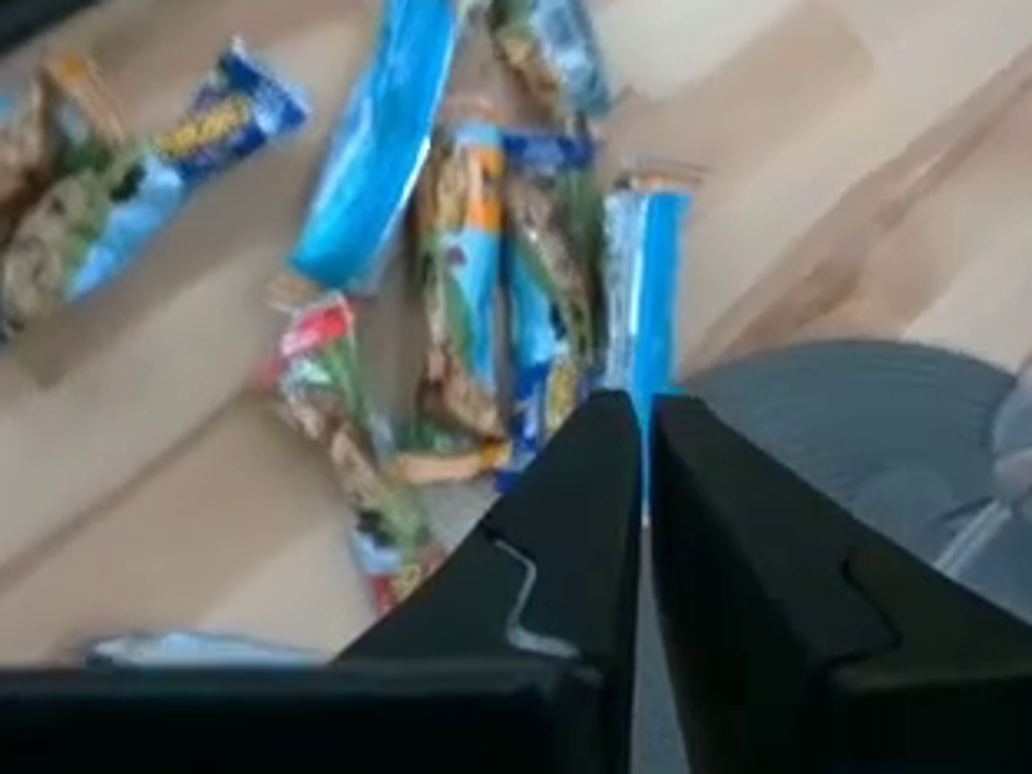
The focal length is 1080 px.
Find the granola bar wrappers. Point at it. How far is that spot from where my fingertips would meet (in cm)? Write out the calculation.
Where the fingertips would meet: at (644, 439), depth ~ 11.0 cm
Granola bar wrappers: at (378, 147), depth ~ 35.7 cm
Ahead = object depth - fingertip depth = 35.7 - 11.0 = 24.7 cm
Right of the fingertips ~ -6.5 cm
Down from the fingertips ~ -5.4 cm
Total distance = sqrt(ahead**2 + right**2 + down**2) = sqrt(24.7**2 + (-6.5)**2 + (-5.4)**2) = 26.1 cm
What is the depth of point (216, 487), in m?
0.349
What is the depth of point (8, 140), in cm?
32.2
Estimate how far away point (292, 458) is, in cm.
35.8
